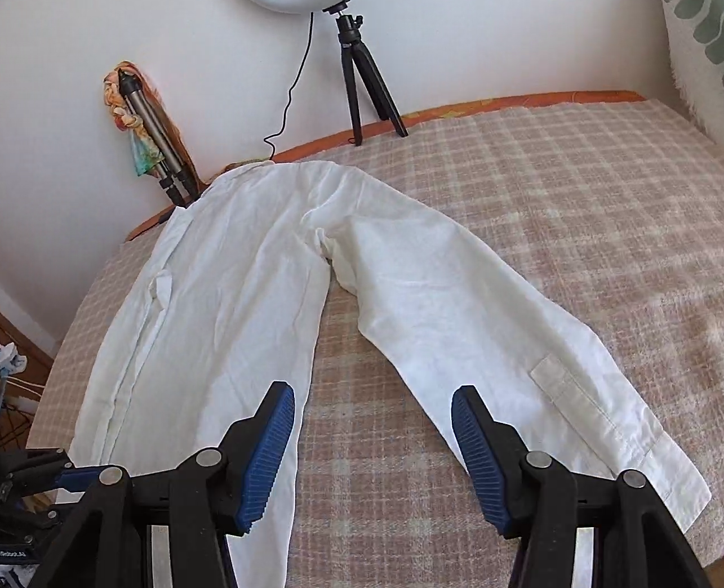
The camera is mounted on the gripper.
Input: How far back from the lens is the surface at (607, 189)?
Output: ~274 mm
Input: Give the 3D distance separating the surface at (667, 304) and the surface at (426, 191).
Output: ~262 mm
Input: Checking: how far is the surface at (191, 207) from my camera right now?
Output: ~565 mm
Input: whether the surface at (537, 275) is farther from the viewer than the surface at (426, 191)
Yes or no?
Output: No
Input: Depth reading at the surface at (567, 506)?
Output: ~53 mm
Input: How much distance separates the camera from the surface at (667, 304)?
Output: ~178 mm
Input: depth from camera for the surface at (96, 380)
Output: ~350 mm
